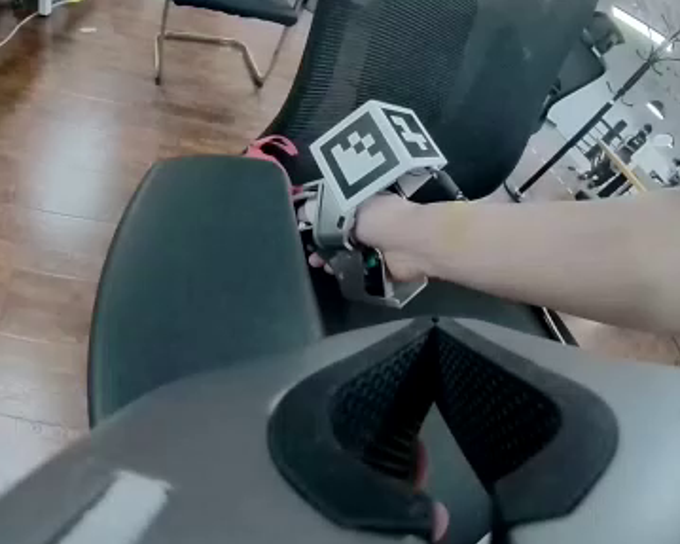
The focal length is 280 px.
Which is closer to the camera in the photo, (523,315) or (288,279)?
(288,279)

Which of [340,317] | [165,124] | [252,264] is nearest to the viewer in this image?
[252,264]

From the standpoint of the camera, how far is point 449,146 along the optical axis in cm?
36.3

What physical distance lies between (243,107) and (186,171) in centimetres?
122.1

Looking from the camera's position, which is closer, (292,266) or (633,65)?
(292,266)

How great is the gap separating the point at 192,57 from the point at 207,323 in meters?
1.581

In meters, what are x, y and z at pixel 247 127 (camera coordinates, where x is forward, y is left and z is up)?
(1.079, 0.400, 0.549)

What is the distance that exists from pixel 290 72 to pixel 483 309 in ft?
5.076

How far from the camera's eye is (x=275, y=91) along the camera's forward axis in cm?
123.5

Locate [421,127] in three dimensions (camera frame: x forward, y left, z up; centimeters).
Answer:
(22.6, -6.9, 12.8)

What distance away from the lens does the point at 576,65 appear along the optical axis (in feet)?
2.704

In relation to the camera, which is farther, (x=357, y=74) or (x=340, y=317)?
(x=340, y=317)

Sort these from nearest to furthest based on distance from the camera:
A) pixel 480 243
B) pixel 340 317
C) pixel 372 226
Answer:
pixel 480 243 < pixel 372 226 < pixel 340 317

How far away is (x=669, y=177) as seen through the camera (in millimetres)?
827

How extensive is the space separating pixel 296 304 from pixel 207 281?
35mm

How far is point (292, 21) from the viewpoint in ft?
2.718

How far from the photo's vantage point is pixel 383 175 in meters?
0.205

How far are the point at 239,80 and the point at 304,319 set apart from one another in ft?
4.792

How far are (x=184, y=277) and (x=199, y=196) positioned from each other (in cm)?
4.1

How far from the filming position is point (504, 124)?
1.150 feet

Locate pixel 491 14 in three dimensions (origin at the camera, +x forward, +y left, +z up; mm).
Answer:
(213, -163, 299)

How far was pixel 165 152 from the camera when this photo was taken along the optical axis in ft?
2.960

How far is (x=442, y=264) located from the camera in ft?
0.688
